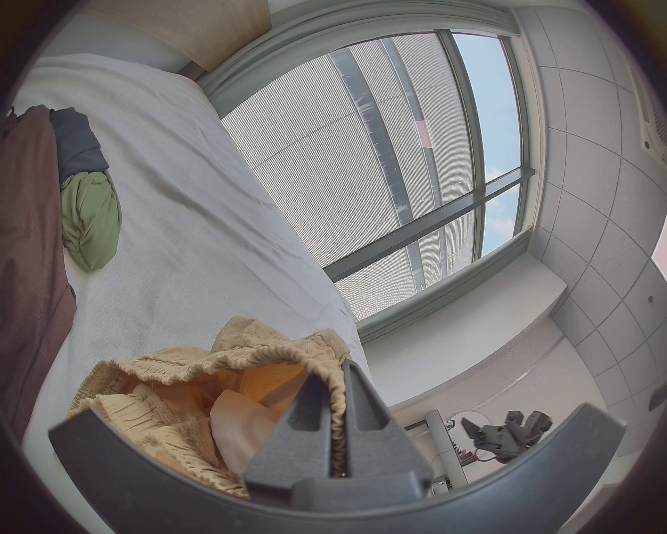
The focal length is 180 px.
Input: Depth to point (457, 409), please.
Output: about 1.6 meters
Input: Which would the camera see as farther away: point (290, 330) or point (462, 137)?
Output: point (462, 137)
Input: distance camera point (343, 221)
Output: about 1.4 meters
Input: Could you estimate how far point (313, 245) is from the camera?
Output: about 1.4 meters
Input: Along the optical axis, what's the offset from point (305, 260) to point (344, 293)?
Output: about 0.6 meters
